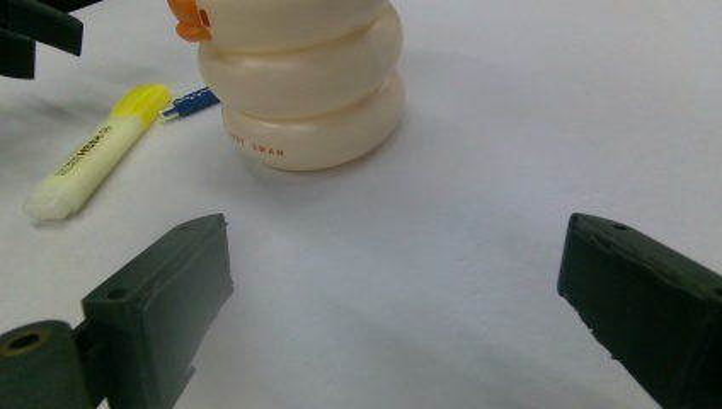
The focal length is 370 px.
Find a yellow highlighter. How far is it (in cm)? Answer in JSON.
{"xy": [58, 196], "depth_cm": 18.7}
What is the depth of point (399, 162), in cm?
19.3
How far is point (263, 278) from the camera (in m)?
0.154
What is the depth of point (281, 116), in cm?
16.6
